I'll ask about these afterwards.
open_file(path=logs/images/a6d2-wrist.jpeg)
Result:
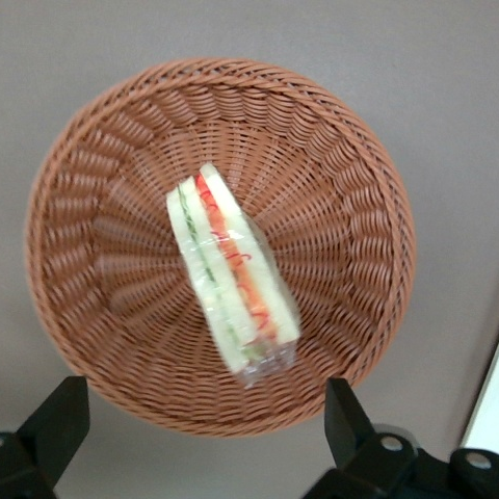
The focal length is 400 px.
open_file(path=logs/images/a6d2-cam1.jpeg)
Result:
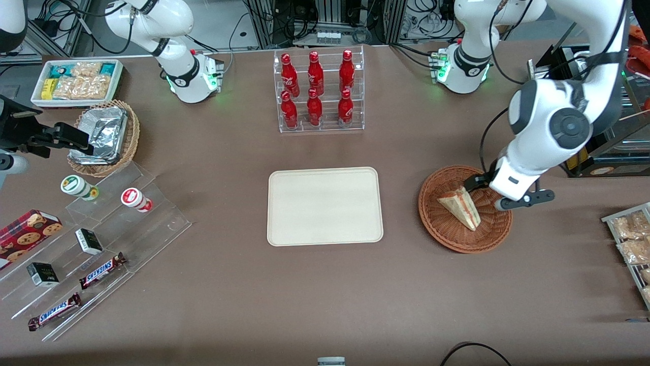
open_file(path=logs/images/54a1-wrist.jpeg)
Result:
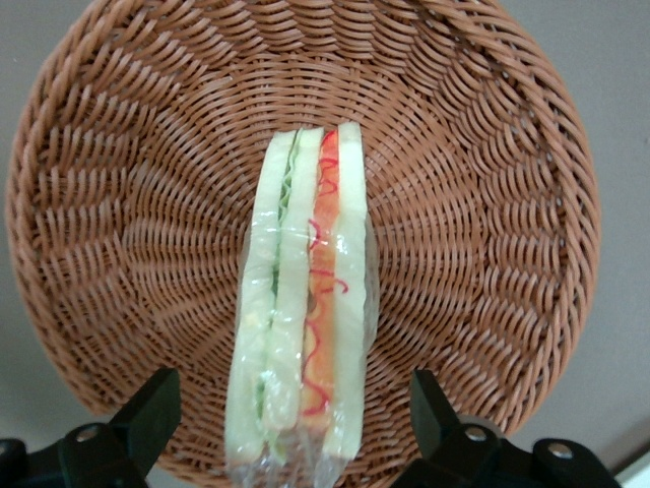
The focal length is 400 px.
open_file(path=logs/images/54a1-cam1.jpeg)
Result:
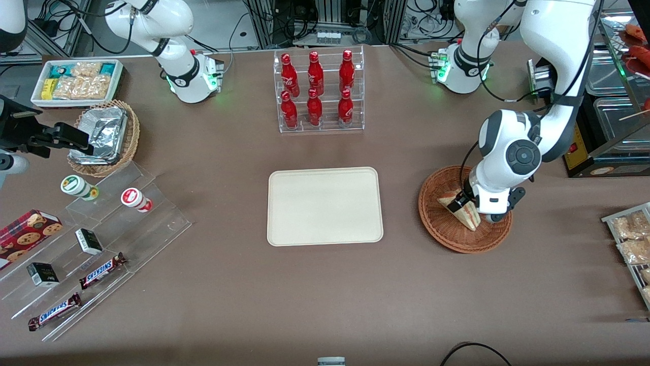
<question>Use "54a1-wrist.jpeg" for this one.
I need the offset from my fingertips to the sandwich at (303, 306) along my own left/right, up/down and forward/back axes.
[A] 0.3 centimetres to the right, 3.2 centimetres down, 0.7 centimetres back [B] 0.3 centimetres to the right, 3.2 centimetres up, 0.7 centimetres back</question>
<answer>B</answer>
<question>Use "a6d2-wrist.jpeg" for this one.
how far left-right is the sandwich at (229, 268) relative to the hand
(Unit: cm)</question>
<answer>0.6 centimetres to the right</answer>
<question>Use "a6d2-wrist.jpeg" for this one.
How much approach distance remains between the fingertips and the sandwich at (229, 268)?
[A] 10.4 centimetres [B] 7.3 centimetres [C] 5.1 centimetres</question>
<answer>A</answer>
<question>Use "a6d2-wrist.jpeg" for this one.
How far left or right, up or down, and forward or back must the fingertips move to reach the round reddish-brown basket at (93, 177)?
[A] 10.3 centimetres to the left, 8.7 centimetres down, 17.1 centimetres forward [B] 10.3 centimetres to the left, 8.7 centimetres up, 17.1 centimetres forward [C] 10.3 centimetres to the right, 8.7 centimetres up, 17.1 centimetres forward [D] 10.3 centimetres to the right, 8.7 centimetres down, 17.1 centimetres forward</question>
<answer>B</answer>
